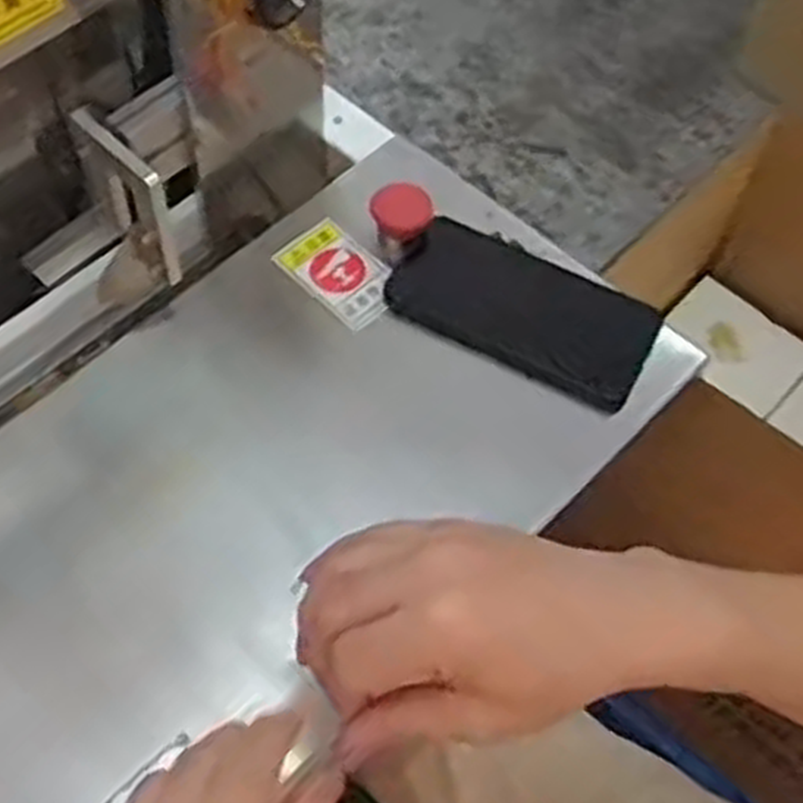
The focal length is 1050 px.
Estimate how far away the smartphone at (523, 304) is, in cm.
64.4
